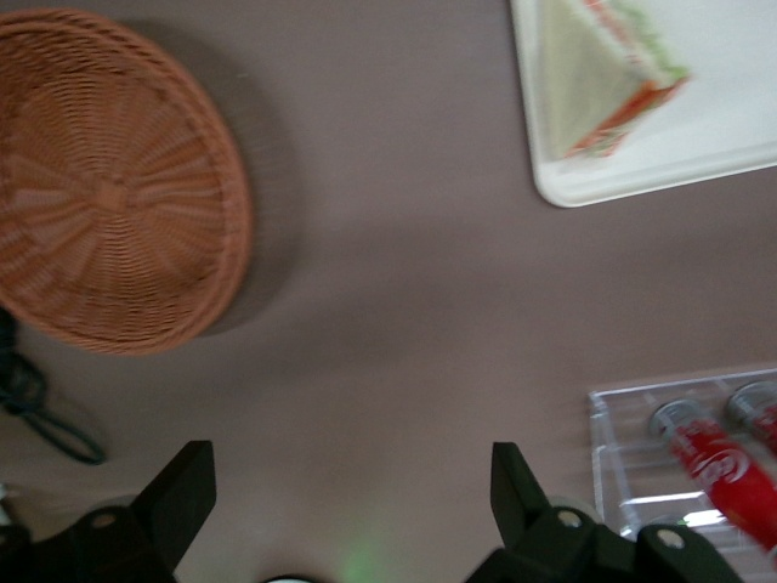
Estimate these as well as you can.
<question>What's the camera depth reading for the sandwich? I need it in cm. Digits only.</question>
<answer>30.1</answer>
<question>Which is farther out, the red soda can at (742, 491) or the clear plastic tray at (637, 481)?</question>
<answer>clear plastic tray</answer>
